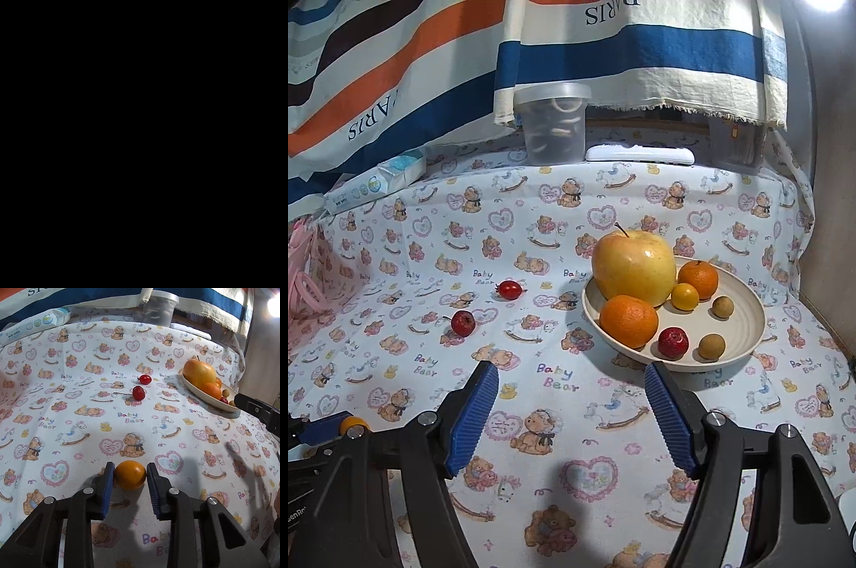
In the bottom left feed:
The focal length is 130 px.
Q1. What distance separates the small orange fruit at <130, 474> from the spot at pixel <43, 462>? (Unit: meters) Digits only.
A1. 0.106

Q2. What is the distance between the camera and the spot at pixel <152, 406>? (Unit: meters) Digits only.
A2. 0.232

Q3. From where this photo was taken, how far away is the small orange fruit at <130, 474>? (Unit: meters) Digits only.
A3. 0.104

Q4. Distance of the spot at pixel <75, 341> from the lens? (Unit: meters) Digits only.
A4. 0.235

Q5. does the spot at pixel <43, 462> sit further than 0.09m away from the lens
Answer yes or no.
A5. yes

